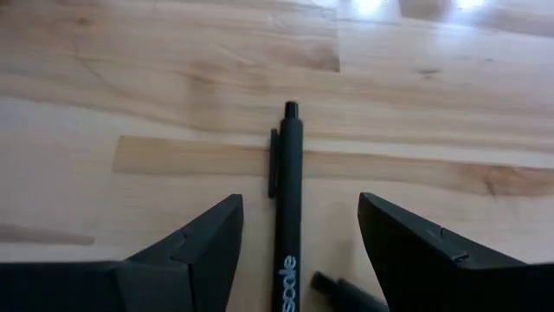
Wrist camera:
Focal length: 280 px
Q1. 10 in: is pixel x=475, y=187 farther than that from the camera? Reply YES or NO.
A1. NO

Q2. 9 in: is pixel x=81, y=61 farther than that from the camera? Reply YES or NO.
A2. NO

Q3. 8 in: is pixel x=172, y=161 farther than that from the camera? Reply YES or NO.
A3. NO

